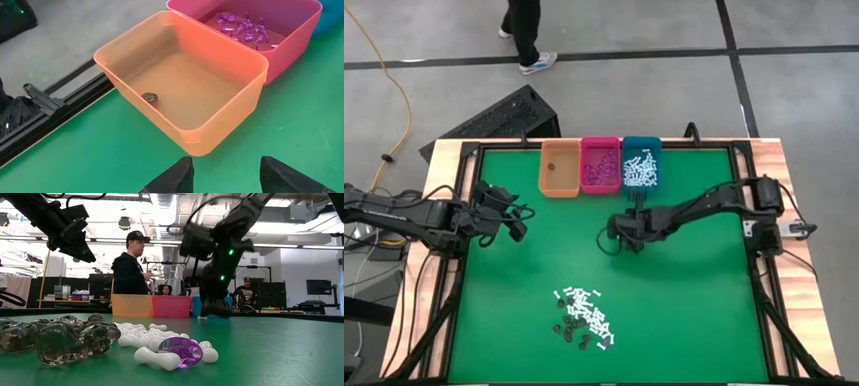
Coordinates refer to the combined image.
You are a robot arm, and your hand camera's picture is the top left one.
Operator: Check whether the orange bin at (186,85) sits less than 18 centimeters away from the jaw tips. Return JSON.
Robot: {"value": false}
